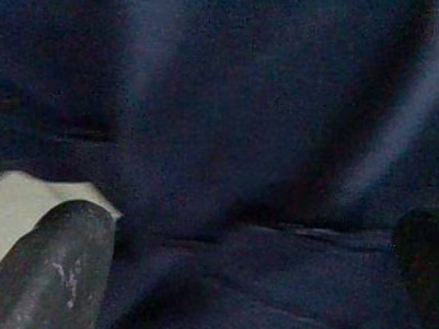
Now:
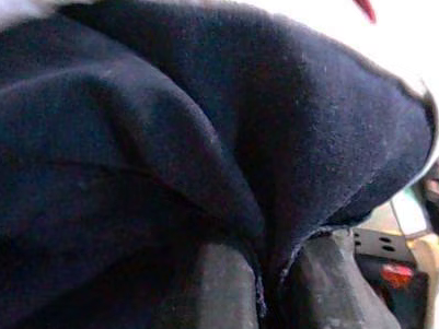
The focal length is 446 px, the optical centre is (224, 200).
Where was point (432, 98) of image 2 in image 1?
out of view
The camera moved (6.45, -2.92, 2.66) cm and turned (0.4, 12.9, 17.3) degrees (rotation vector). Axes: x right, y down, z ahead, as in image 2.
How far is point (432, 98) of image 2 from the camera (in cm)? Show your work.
In image 1: out of view, so can't triangulate
Depth: about 9.4 cm
